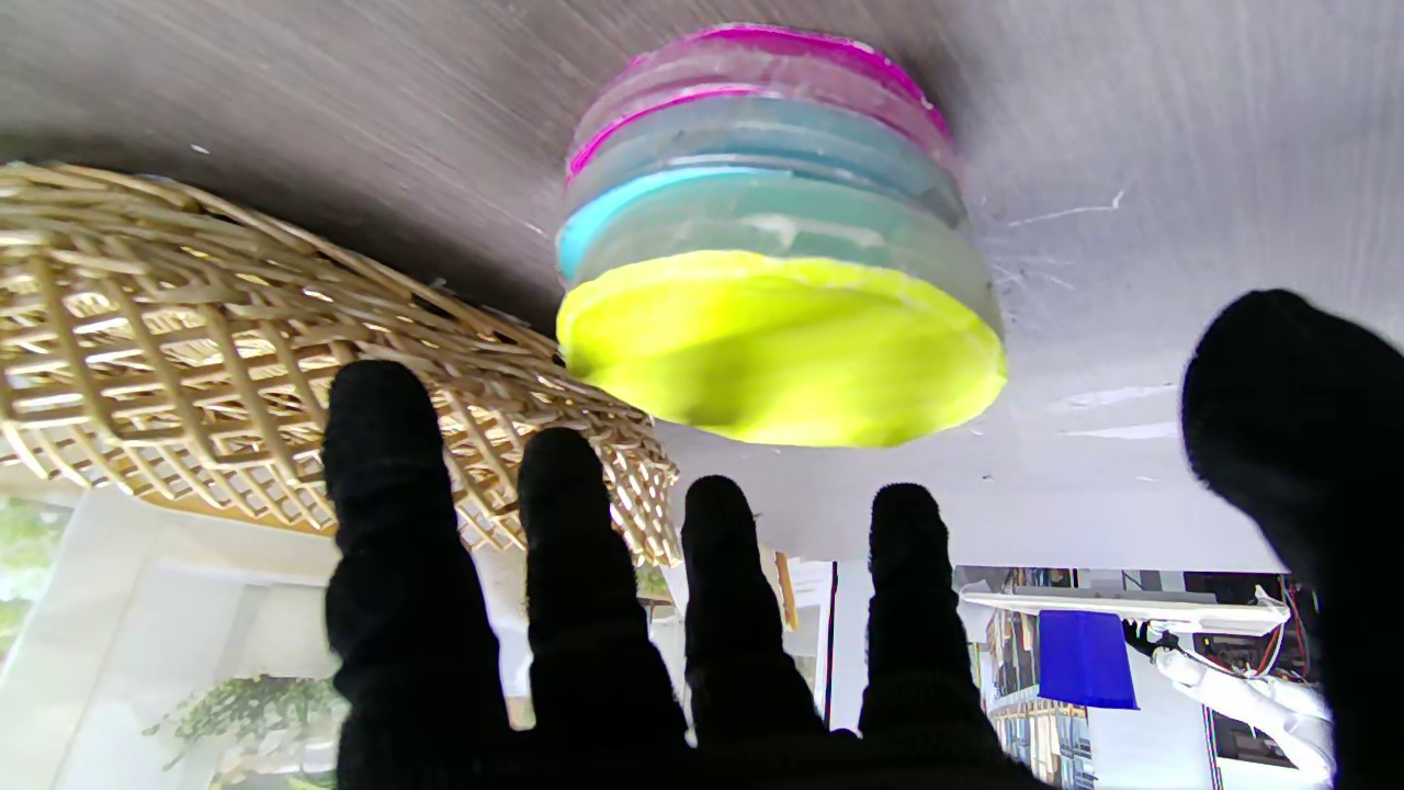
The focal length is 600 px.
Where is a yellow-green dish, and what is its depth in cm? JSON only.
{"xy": [884, 385], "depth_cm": 11.9}
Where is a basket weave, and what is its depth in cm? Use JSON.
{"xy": [188, 314], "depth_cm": 14.5}
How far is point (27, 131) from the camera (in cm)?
14.9
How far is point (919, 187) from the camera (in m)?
0.101
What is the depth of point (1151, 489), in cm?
36.9
